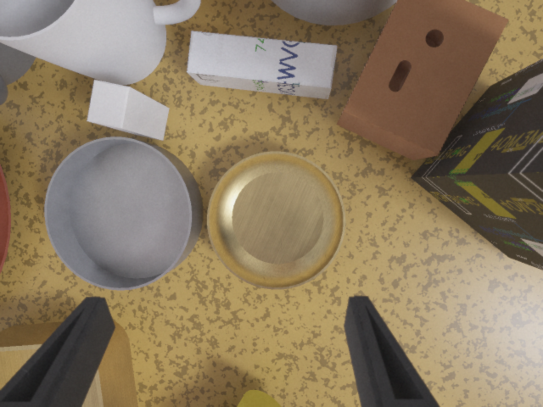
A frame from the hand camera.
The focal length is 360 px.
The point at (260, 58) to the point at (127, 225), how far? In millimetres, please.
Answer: 136
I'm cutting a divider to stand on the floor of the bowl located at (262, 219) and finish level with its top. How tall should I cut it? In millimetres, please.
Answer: 16
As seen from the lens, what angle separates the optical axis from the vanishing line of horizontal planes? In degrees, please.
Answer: 84
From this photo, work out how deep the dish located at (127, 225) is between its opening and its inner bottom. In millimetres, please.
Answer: 21
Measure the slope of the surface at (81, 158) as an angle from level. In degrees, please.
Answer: 89
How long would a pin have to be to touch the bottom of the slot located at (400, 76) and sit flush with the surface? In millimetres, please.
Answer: 12
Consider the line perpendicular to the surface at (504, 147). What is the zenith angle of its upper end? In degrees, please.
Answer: 90
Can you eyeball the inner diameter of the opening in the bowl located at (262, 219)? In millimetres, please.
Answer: 79
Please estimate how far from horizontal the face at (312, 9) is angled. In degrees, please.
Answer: 90
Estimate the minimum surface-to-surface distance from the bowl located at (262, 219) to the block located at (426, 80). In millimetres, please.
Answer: 29
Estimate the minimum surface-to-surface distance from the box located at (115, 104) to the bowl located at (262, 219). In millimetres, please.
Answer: 50
